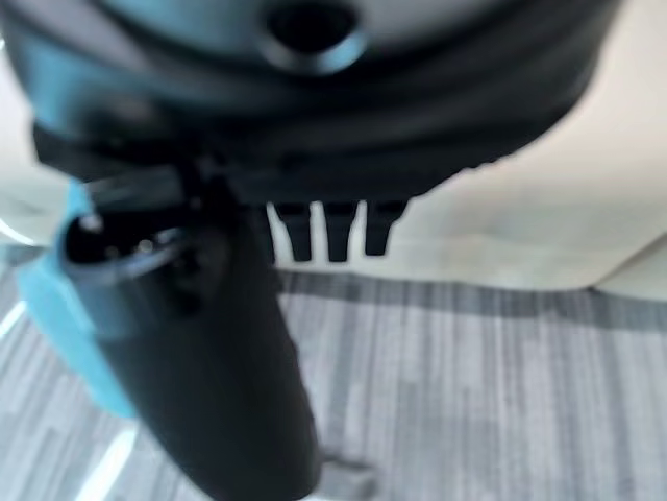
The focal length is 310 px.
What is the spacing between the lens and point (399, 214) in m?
0.11

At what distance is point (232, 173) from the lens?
0.06 metres

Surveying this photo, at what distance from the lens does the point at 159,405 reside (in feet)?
0.23

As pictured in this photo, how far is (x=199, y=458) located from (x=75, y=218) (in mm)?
64

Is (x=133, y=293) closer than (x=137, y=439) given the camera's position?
Yes

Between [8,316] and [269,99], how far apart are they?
1.26 metres

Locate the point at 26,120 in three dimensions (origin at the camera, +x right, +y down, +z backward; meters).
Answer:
(-0.453, -0.208, -0.458)

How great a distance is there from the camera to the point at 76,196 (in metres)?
0.42

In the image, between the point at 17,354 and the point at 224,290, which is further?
the point at 17,354

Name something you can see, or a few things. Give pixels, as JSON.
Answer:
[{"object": "cushion", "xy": [58, 313]}, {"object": "sofa", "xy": [542, 208]}]

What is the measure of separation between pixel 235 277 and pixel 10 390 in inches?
45.01

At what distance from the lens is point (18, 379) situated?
0.81 meters

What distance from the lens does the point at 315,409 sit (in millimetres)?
597

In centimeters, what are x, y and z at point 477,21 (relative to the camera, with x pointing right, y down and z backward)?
(1.9, -3.1, -4.0)

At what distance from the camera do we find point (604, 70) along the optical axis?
25.2 cm

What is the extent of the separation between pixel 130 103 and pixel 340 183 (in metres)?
0.04

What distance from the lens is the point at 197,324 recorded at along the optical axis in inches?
2.42

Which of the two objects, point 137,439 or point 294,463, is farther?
point 137,439
